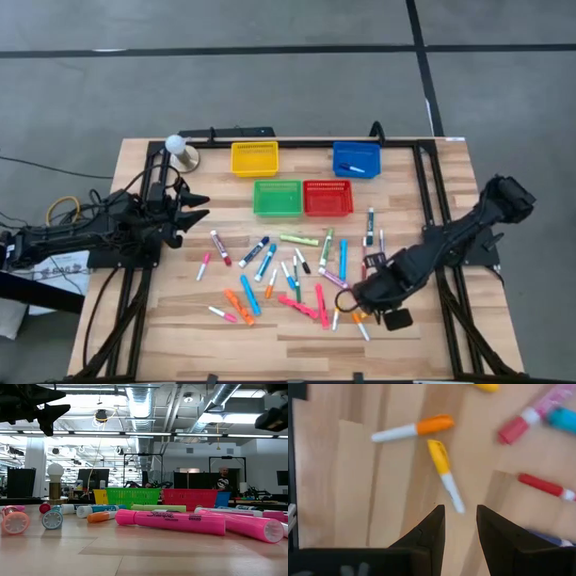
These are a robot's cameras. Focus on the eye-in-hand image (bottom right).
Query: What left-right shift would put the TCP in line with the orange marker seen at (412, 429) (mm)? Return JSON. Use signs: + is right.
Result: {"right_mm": -42}
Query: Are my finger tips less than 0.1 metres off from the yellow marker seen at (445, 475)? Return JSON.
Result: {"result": true}
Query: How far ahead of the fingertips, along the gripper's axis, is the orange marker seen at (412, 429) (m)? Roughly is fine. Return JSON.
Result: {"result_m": 0.08}
